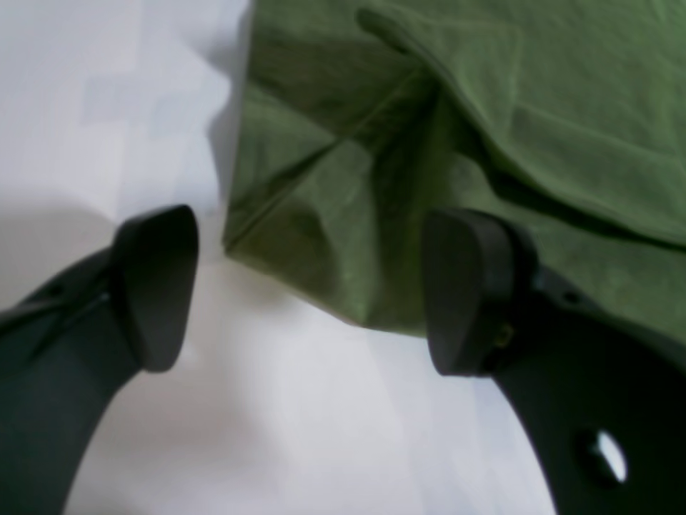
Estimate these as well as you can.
Can you measure the surface at (668, 153) to the surface at (141, 319), in cm?
25.2 cm
Along the viewing direction, how far away is the surface at (227, 428), in cm?
12.6 cm
Quick one: depth of the surface at (141, 319), in cm?
7.9 cm
What depth would a depth sensor at the camera report for the surface at (359, 286), in cm?
14.9 cm
How much distance separates the camera from the surface at (325, 208), in cm?
15.6 cm
Check which of the surface at (94, 48) and the surface at (668, 153) is farther from the camera.
the surface at (668, 153)
